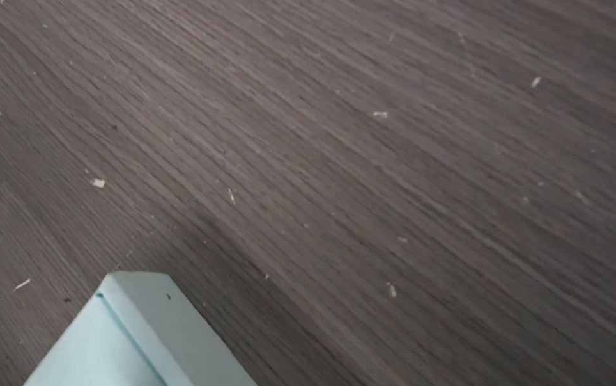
Looking through the camera, the surface at (x=202, y=180) is about 6 in away.
Looking through the camera, the surface at (x=4, y=353) is about 7 in away.
Looking through the camera, the surface at (x=599, y=329) is about 5 in away.
Looking through the camera, the surface at (x=558, y=144) is about 6 in away.
Looking through the camera, the surface at (x=165, y=190) is about 6 in away.
Looking through the camera, the surface at (x=526, y=45) is about 6 in away.
The distance from the camera to the surface at (x=32, y=233) comes out to 7 in.
Measured point to point, the surface at (x=558, y=144) and the surface at (x=202, y=180) are 4 in apart.
